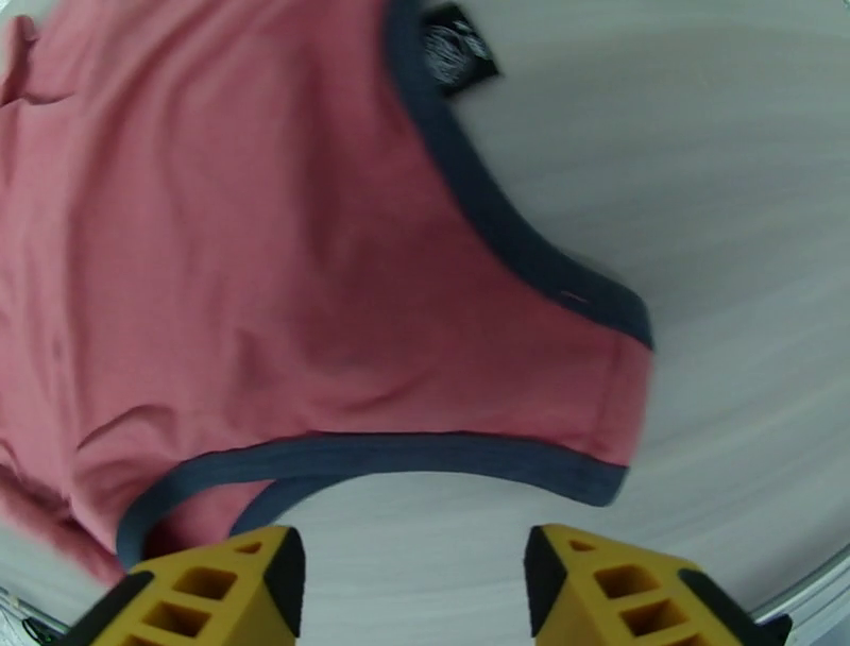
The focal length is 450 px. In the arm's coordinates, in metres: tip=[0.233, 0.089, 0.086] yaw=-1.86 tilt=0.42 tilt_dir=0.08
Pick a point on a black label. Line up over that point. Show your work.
Black label: at (458, 56)
Spot straight below the gripper: (460, 444)
Offset right in the image ≈ 0.001 m
Offset up in the image ≈ 0.148 m
Image right, in the arm's axes = (cos(yaw), sin(yaw)) = (cos(-1.86), sin(-1.86)) = (-0.285, -0.958)
Image up, in the arm's axes = (-sin(yaw), cos(yaw)) = (0.958, -0.285)
Move = offset right · image right + offset up · image up = 0.001 · (-0.285, -0.958) + 0.148 · (0.958, -0.285) = (0.141, -0.043) m
Target = tip + move = (0.233, 0.089) + (0.141, -0.043) = (0.374, 0.046) m
Distance to move = √(0.141² + (-0.043)²) = 0.147 m
Lined up before the move (within 0.02 m)? 0.147 ≥ 0.02, so no
